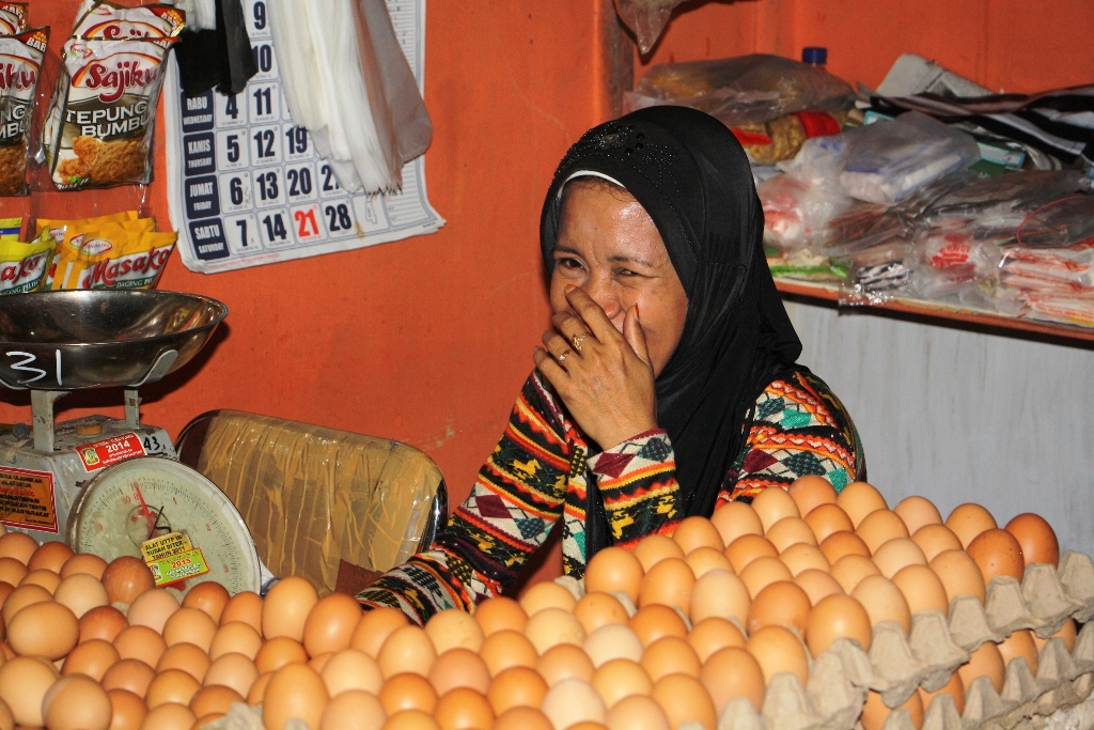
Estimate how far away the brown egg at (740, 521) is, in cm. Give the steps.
Endpoints: (715, 527), (758, 515)
True size ≈ 5.8 cm
Size in the image = sqrt((758 - 715)^2 + (527 - 515)^2) = 45 px
Focal length ≈ 1030 px
Distance from the camera = focal length * true size / size in the image = 1030 * 5.8 / 45 = 132.8 cm
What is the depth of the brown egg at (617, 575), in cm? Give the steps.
Endpoints: (586, 567), (642, 580)
True size ≈ 7.1 cm
Size in the image = sqrt((642 - 586)^2 + (580 - 567)^2) = 57 px
Distance from the camera = focal length * true size / size in the image = 1030 * 7.1 / 57 = 128.3 cm
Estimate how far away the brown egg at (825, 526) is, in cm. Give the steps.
Endpoints: (811, 529), (847, 514)
True size ≈ 5.1 cm
Size in the image = sqrt((847 - 811)^2 + (529 - 514)^2) = 39 px
Distance from the camera = focal length * true size / size in the image = 1030 * 5.1 / 39 = 134.7 cm
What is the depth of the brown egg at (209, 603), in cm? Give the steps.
Endpoints: (185, 594), (222, 612)
True size ≈ 5.5 cm
Size in the image = sqrt((222 - 185)^2 + (612 - 594)^2) = 41 px
Distance from the camera = focal length * true size / size in the image = 1030 * 5.5 / 41 = 138.2 cm
